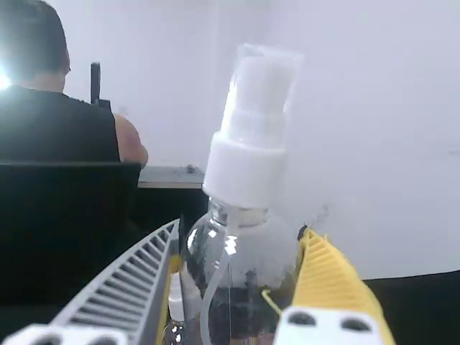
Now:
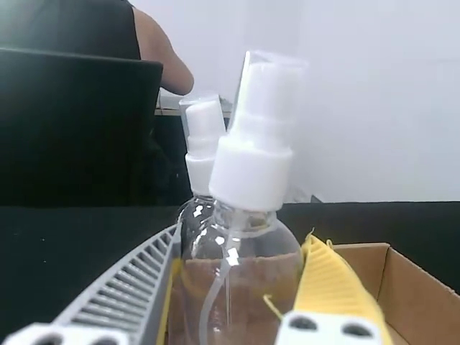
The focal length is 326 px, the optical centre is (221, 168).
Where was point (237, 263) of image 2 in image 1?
moved
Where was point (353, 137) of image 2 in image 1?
[312, 220]
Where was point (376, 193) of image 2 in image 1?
hidden
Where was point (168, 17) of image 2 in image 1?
[146, 111]
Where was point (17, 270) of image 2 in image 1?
out of view
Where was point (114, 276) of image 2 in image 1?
on the gripper
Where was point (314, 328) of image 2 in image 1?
on the gripper
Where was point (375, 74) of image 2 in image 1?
[324, 166]
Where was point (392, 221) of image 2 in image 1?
hidden
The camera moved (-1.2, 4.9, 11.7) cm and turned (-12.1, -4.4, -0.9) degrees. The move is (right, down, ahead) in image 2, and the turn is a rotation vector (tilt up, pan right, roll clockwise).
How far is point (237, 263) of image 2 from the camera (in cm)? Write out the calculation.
Match in image 1: it moved, so can't triangulate
Estimated depth ~ 10.3 cm
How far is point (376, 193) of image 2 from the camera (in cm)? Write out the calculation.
Match in image 1: hidden, so can't triangulate
Estimated depth ~ 108.9 cm
